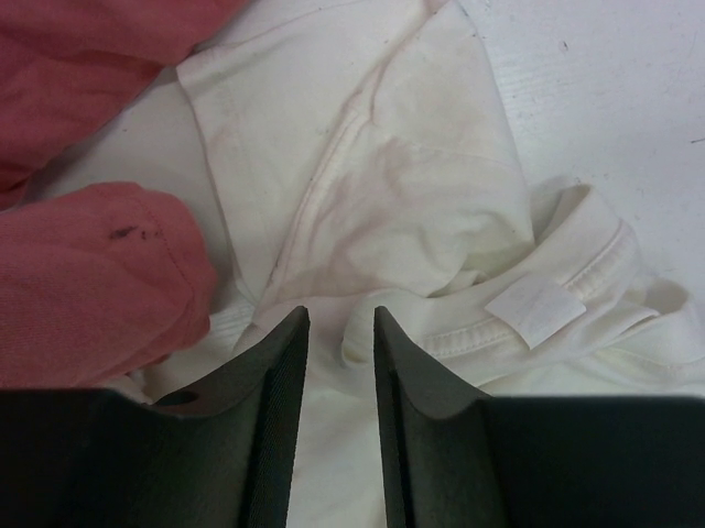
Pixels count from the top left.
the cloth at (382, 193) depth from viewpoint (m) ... 0.194
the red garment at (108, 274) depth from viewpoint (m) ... 0.142
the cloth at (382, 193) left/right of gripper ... right
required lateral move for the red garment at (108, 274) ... left
